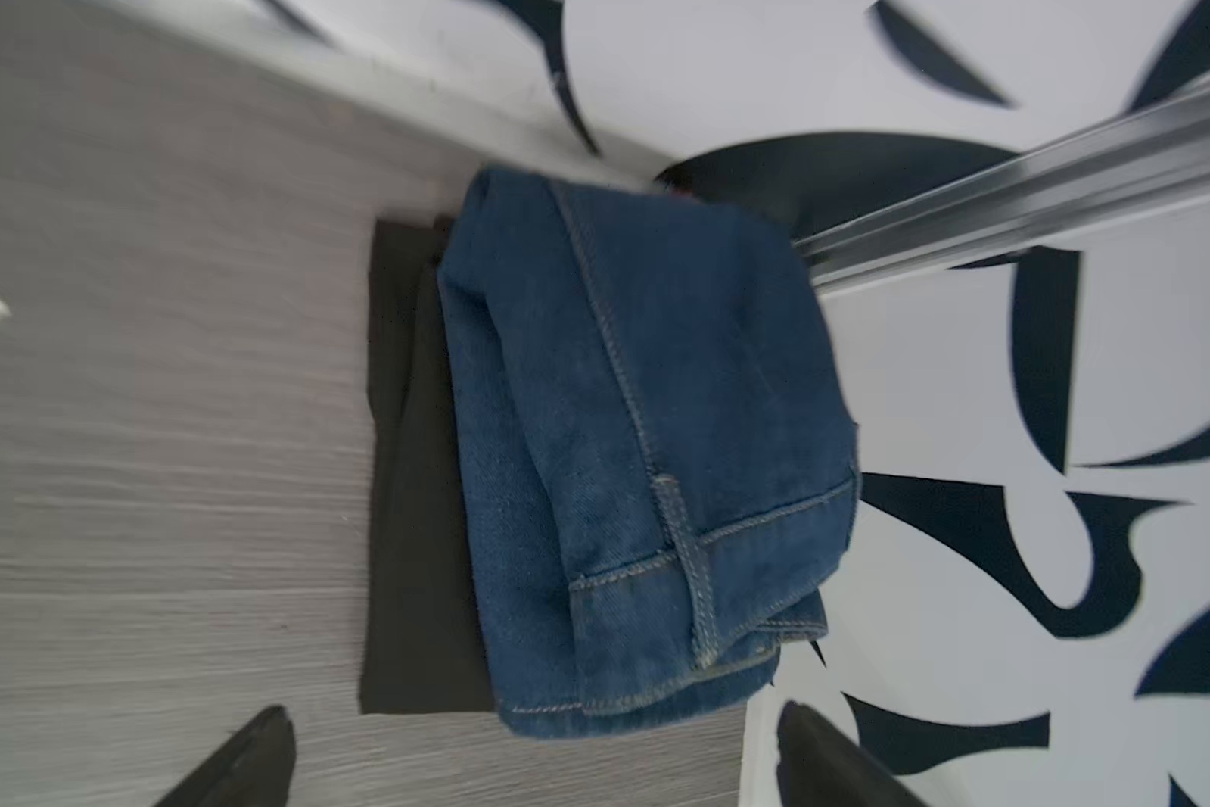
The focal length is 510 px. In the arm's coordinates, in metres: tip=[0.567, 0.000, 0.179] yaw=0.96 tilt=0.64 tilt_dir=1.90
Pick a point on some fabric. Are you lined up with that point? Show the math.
Fabric: at (422, 673)
Going straight down, the gripper lands at: (400, 567)
Error right in the picture: about 0.011 m
Error up in the picture: about -0.049 m
Picture right, in the arm's axes = (cos(yaw), sin(yaw)) = (cos(0.96), sin(0.96)) = (0.574, 0.819)
Picture up, in the arm's axes = (-sin(yaw), cos(yaw)) = (-0.819, 0.574)
Move = error right * picture right + error up * picture up = 0.011 * (0.574, 0.819) + (-0.049) * (-0.819, 0.574) = (0.046, -0.019) m
New position = tip + move = (0.567, 0.000) + (0.046, -0.019) = (0.613, -0.019) m
Length of the move = sqrt(0.046^2 + (-0.019)^2) = 0.050 m
Lined up (within 0.02 m)? 0.050 >= 0.02, so no
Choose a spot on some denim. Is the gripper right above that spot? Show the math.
Denim: at (654, 427)
Going straight down, the gripper lands at: (400, 567)
Error right in the picture: about 0.078 m
Error up in the picture: about 0.058 m
Picture right, in the arm's axes = (cos(yaw), sin(yaw)) = (cos(0.96), sin(0.96)) = (0.574, 0.819)
Picture up, in the arm's axes = (-sin(yaw), cos(yaw)) = (-0.819, 0.574)
Move = error right * picture right + error up * picture up = 0.078 * (0.574, 0.819) + 0.058 * (-0.819, 0.574) = (-0.003, 0.097) m
New position = tip + move = (0.567, 0.000) + (-0.003, 0.097) = (0.564, 0.097) m
Length of the move = sqrt((-0.003)^2 + 0.097^2) = 0.097 m
Lined up (within 0.02 m)? 0.097 >= 0.02, so no
